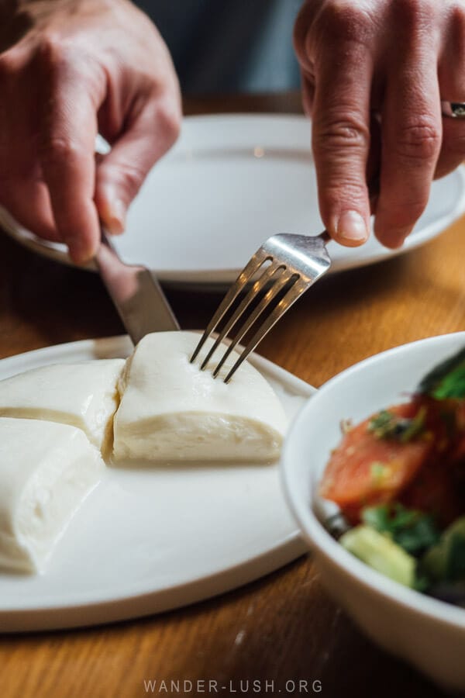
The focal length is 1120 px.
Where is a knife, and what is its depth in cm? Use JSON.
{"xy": [134, 293], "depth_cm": 51.3}
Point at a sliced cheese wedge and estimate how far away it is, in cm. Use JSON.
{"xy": [194, 408], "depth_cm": 42.9}
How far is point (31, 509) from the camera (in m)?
0.390
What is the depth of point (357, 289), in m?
0.552
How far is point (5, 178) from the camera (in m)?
0.632
